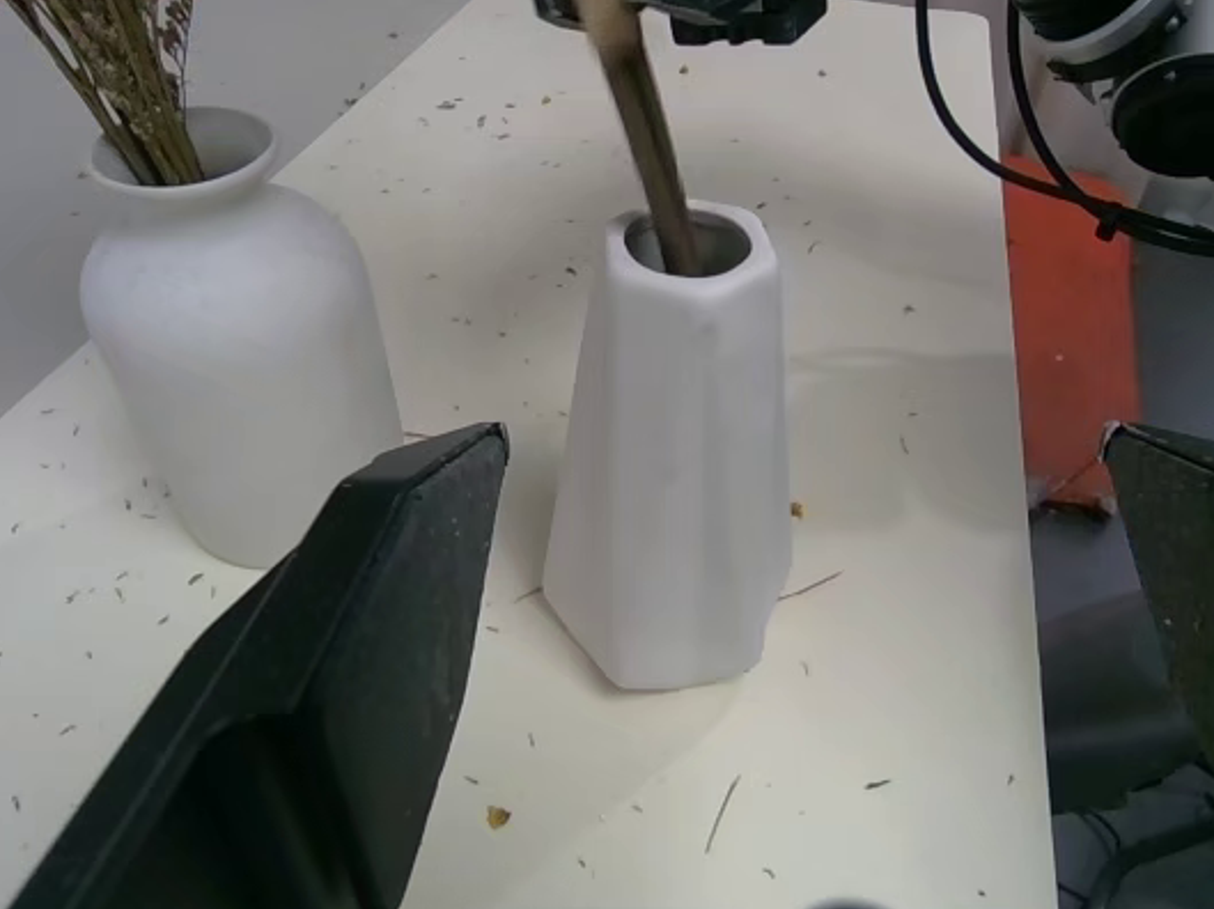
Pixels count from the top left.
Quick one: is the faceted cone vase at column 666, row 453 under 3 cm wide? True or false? False
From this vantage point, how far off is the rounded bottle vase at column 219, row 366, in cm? 23.8 cm
